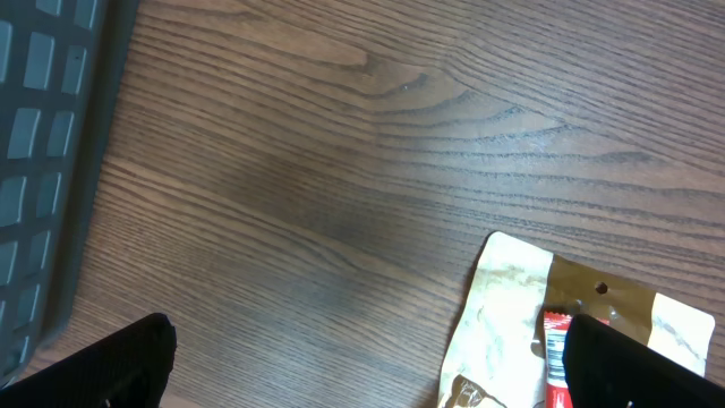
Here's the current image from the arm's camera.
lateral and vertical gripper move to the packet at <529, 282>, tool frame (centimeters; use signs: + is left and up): (-10.9, -8.0)
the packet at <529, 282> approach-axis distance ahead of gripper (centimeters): 12.3
